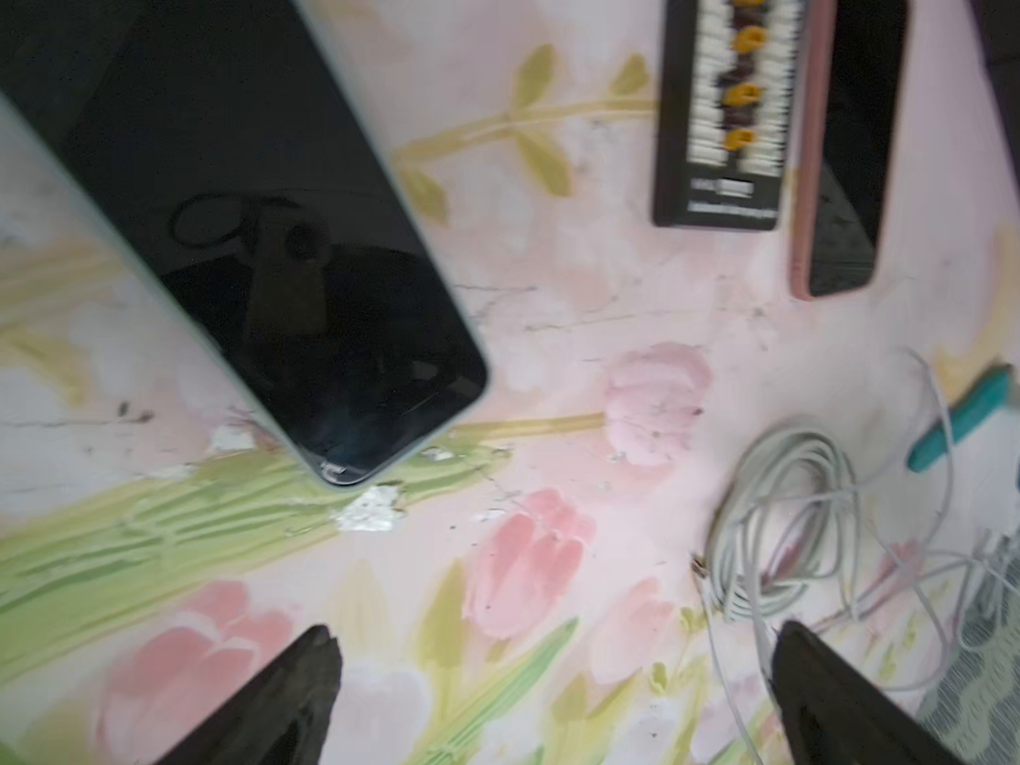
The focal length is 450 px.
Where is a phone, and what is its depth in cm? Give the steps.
Location: (184, 105)
Endpoints: (131, 263), (345, 96)
Apparent span = sqrt((345 - 131)^2 + (263 - 96)^2) = 271 px
Actual span ≈ 7.6 cm
Distance = focal length * actual span / apparent span = 450 * 7.6 / 271 = 12.6 cm
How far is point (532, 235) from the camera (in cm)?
18.4
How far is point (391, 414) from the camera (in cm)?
16.5
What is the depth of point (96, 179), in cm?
11.9
